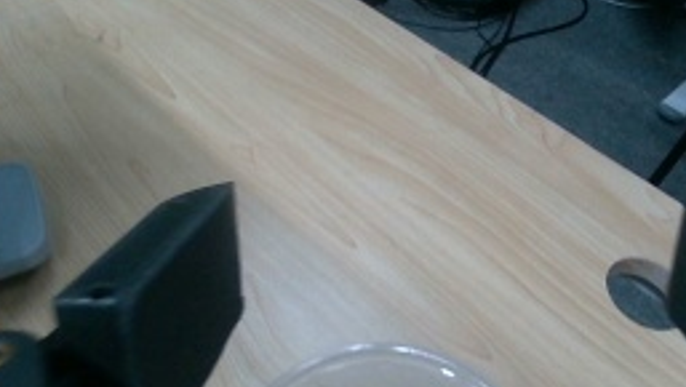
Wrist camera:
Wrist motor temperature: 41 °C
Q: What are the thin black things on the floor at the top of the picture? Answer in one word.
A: Cables
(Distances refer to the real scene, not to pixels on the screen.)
Q: The spot at pixel (318,278) is how far from the spot at pixel (145,4)?
A: 30.7 centimeters
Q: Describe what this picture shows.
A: A light wood-grain tabletop with a round hole near its edge, the clear rim of a round object at the bottom, dark gripper parts at the sides, and black cables on the floor beyond.
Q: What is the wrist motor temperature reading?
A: The wrist motor temperature reads 41 °C.
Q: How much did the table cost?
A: I can't tell the table's price from the photo.
Q: distance the spot at pixel (246,254) and the round grey grommet near (641,292)
A: 24.3 centimeters
Q: Please tell me the depth of the spot at pixel (246,254) as seen from the camera.
A: 33.5 centimeters
